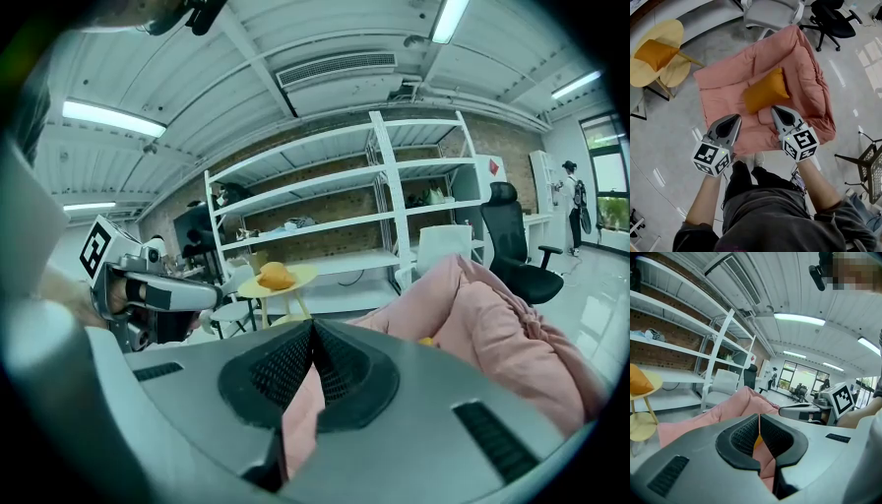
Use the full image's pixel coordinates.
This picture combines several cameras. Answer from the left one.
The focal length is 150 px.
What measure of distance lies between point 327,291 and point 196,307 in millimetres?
1918

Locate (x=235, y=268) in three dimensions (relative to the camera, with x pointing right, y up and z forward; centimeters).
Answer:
(-92.0, -21.5, 162.8)

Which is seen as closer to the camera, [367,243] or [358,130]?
[358,130]

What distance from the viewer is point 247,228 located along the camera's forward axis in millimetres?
2247

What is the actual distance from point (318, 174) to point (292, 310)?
1775 millimetres

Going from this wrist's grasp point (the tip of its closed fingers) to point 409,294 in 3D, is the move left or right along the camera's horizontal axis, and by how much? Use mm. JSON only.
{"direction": "right", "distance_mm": 308}

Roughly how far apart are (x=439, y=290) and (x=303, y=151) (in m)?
1.70

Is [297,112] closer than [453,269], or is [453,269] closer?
[453,269]

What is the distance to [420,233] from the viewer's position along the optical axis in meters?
1.73

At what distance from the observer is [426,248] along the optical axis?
1.13 meters

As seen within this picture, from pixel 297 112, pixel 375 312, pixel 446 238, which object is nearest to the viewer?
pixel 375 312

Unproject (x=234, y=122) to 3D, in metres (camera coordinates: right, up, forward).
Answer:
(-1.234, 1.981, 1.733)

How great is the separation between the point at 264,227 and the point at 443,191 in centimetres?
258.5

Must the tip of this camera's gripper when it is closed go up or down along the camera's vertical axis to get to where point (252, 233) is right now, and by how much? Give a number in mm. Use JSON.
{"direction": "up", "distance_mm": 244}

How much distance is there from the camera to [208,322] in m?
1.52

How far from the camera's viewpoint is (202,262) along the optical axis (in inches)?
98.05

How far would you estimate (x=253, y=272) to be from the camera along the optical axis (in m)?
1.46

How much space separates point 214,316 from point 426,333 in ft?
4.97

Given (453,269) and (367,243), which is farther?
(367,243)

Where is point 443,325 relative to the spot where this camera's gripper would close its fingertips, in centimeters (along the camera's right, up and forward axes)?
(34.0, -14.2, 18.3)

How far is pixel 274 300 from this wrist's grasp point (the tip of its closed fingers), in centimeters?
209.9

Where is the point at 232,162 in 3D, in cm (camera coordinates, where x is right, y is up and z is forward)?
(-136.9, 146.5, 212.2)

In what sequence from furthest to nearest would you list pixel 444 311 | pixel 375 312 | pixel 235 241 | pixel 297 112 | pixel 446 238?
1. pixel 235 241
2. pixel 297 112
3. pixel 446 238
4. pixel 375 312
5. pixel 444 311

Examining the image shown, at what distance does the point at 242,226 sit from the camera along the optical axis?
2.22 meters

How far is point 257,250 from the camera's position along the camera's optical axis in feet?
7.57

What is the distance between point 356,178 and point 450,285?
1304mm

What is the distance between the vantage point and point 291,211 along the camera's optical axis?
6.762 feet
